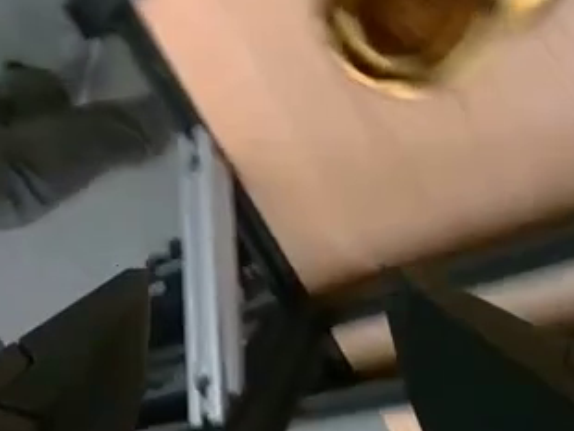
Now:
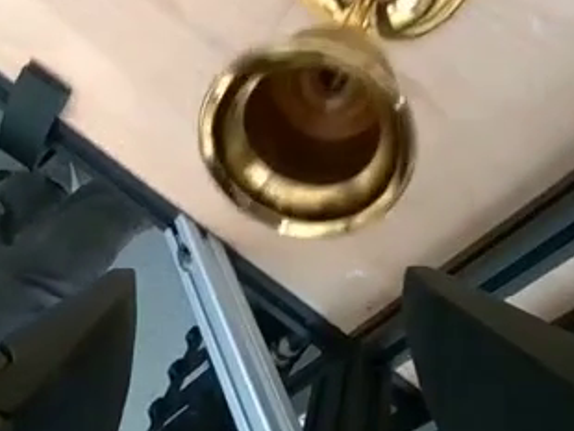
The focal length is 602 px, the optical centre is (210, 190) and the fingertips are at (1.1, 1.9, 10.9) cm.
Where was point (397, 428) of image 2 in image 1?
[319, 387]
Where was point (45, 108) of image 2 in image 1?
out of view
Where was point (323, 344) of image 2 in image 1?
[280, 293]
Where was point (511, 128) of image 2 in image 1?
[524, 154]
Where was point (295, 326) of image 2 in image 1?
[264, 266]
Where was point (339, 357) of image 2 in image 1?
[290, 309]
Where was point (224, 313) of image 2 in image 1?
[212, 237]
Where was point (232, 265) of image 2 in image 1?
[233, 193]
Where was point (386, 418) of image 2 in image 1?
[314, 370]
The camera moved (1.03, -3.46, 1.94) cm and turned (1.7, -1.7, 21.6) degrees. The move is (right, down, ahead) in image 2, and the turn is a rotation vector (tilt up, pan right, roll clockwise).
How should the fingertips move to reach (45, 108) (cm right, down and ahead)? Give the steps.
In image 1: out of view, so can't triangulate
Depth: about 29.7 cm
Right of the camera = (x - centre x) * depth / focal length = (45 - 210) * 29.7 / 602 = -8.1 cm
Down from the camera = (y - centre y) * depth / focal length = (108 - 190) * 29.7 / 602 = -4.0 cm
From the fingertips = (right, down, depth) - fingertips = (-8.1, -4.0, 29.7) - (1.1, 1.9, 10.9) = (-9.2, -5.9, 18.8) cm
If I closed now, would that point be between the fingertips? no
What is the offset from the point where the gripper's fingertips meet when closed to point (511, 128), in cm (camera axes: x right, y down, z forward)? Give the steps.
In image 1: (524, 154)
Lens distortion: small
With the camera's turn undone = (524, 154) rotated by (-1.7, 1.7, -21.6) degrees = (513, 53)
Shift in y = 53 - 128 = -75 px
Pixels from centre = 53 - 190 = -137 px
Depth = (focal length * move down - pixels from centre * move ahead) / shift = (602 * (-3.46) - (-137) * 1.94) / (-75) = (-2082.92 - (-265.78)) / (-75) = -1817.14 / (-75) = 24.2 cm
Right of the camera = (x - centre x) * depth / focal length = (511 - 210) * 24.2 / 602 = 12.1 cm
Down from the camera = (y - centre y) * depth / focal length = (128 - 190) * 24.2 / 602 = -2.5 cm
From the fingertips = (right, down, depth) - fingertips = (12.1, -2.5, 24.2) - (1.1, 1.9, 10.9) = (11.0, -4.4, 13.3) cm
If I closed now, would that point be between the fingertips? no
